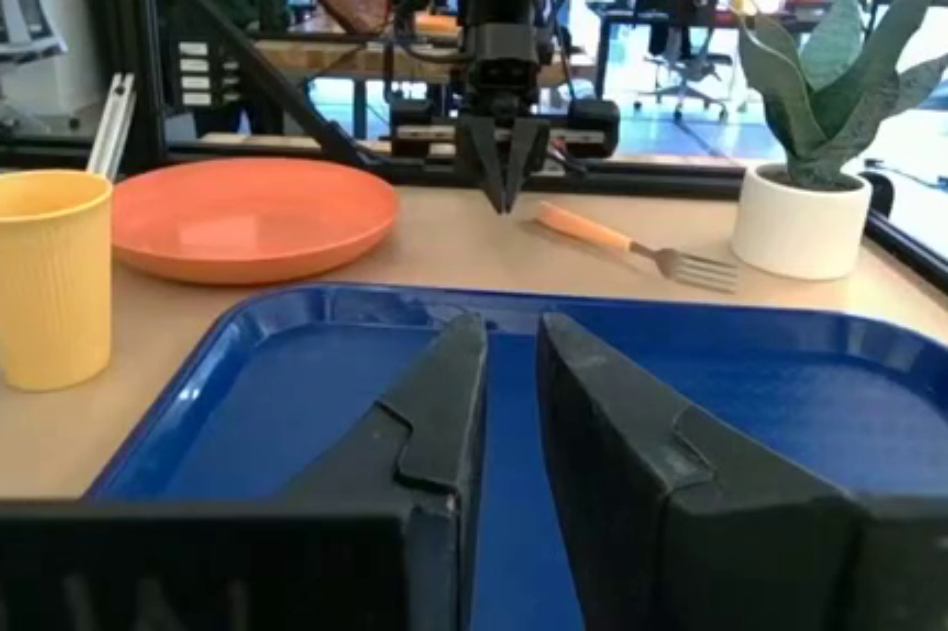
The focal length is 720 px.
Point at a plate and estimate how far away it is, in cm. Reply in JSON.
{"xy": [238, 220], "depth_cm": 63.8}
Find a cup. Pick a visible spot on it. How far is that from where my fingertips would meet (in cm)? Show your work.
Where the fingertips would meet: pixel (530, 356), depth ≈ 10.9 cm
Cup: pixel (58, 278), depth ≈ 36.5 cm
Forward = object depth − fingertip depth = 36.5 − 10.9 = 25.6 cm
Right of the fingertips ≈ -21.6 cm
Down from the fingertips ≈ 0.4 cm
Total distance = √(forward² + right² + down²) = √(25.6² + (-21.6)² + 0.4²) = 33.5 cm
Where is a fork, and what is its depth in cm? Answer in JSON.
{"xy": [689, 269], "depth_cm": 58.0}
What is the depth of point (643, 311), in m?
0.466
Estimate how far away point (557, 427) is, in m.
0.093
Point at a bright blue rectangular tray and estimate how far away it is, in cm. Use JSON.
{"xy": [869, 403], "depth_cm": 41.3}
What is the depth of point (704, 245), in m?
0.631
